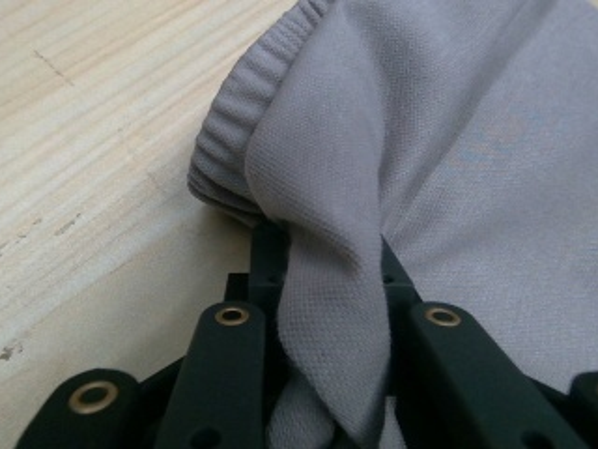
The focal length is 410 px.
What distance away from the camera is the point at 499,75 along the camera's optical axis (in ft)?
0.42

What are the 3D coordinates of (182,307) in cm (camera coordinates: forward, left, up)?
(10.7, 3.1, -2.2)

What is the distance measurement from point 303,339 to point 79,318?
6.5 centimetres

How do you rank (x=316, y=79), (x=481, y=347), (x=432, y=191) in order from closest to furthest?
(x=481, y=347) → (x=316, y=79) → (x=432, y=191)

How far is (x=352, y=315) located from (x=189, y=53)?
0.370 feet

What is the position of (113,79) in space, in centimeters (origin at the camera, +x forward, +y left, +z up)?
(13.1, 6.2, 4.8)

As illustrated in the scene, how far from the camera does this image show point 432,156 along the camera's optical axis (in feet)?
0.35

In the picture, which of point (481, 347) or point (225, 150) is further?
point (225, 150)

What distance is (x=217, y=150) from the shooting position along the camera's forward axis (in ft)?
0.29

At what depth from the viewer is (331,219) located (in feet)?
0.25

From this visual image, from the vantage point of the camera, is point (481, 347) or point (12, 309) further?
point (12, 309)

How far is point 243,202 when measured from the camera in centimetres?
9.4

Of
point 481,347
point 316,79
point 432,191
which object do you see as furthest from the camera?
point 432,191

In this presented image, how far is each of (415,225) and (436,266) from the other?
0.01 meters

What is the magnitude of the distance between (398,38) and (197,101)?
0.225 ft

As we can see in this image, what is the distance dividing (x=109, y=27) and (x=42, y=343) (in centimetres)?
10.7

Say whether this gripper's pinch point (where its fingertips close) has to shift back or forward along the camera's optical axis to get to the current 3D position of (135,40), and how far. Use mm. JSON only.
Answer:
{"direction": "forward", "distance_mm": 25}

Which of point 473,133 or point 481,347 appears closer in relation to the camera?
point 481,347

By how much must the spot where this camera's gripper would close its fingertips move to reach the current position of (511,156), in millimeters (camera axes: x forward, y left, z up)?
(10, -59, 28)

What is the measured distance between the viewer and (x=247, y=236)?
0.370ft

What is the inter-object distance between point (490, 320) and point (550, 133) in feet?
0.23

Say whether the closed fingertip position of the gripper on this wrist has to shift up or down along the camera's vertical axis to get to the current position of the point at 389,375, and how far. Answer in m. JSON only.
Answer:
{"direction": "down", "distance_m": 0.019}

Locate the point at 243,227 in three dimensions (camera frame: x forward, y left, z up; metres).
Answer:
(0.113, 0.015, -0.001)

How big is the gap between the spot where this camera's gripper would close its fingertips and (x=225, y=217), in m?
0.03

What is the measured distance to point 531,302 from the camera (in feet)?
0.35

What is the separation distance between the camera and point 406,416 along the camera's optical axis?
0.235 feet

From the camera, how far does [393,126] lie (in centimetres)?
9.9
